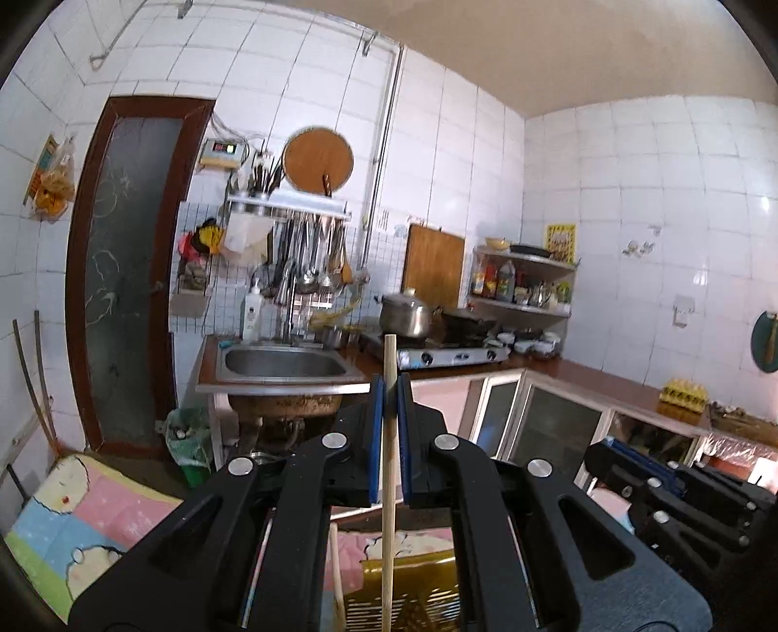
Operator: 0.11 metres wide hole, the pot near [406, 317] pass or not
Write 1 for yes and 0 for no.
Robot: 0
